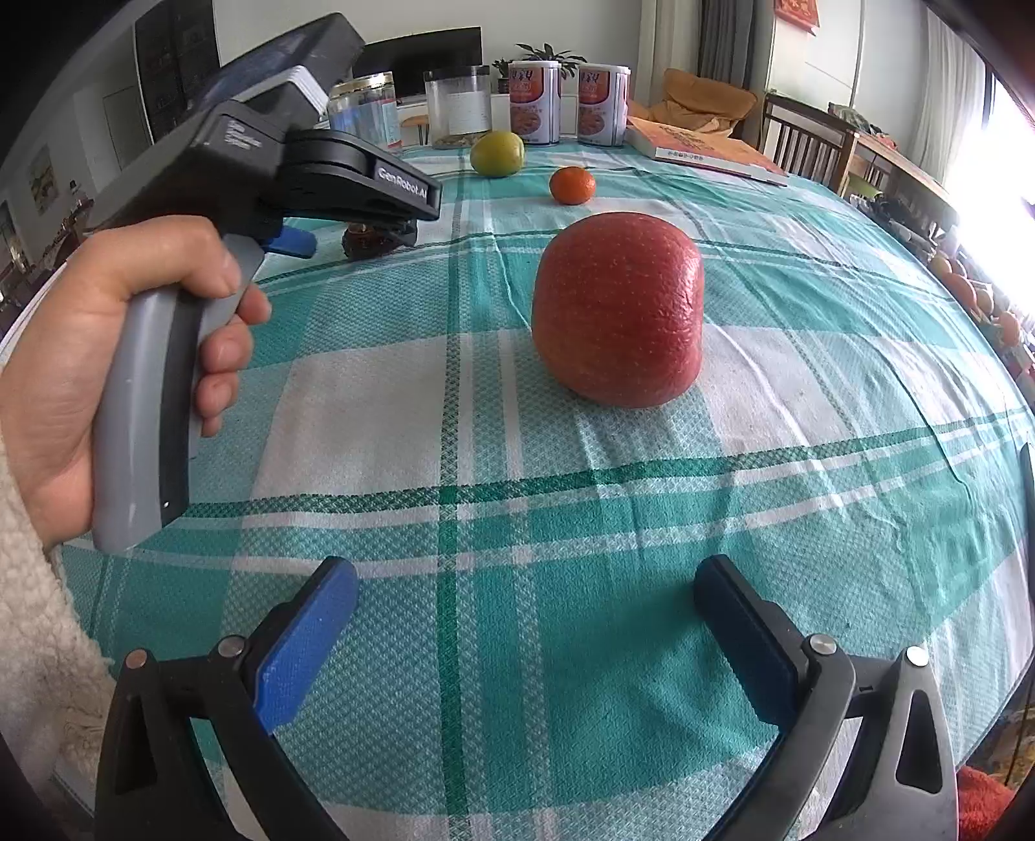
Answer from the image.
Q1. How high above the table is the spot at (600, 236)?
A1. 0.059 m

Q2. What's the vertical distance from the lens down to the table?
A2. 0.112 m

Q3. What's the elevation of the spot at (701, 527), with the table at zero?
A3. 0.000 m

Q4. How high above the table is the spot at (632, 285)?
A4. 0.053 m

